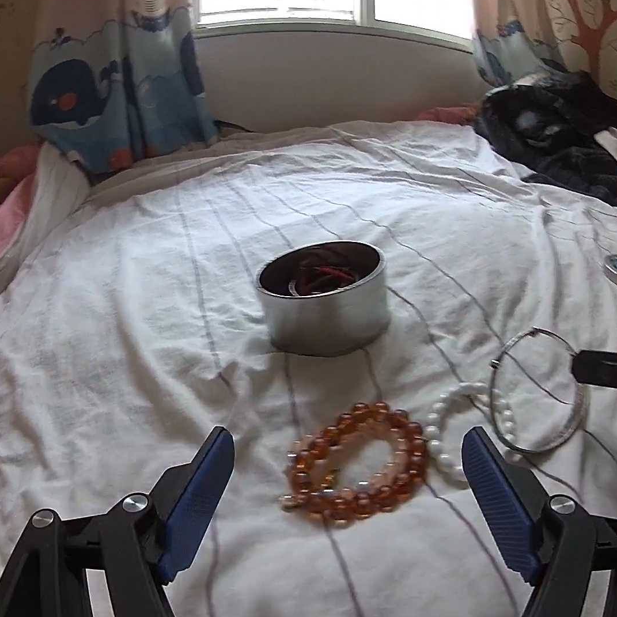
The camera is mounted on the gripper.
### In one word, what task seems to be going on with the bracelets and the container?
Tidying

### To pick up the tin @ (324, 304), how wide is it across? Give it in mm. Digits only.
89

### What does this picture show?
A gripper's blue-padded fingers reach over a bed with a white striped sheet, where several bracelets lie near a round silver tin.

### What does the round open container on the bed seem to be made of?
Shiny metal

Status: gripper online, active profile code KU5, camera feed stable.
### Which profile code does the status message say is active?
The active profile code is KU5.

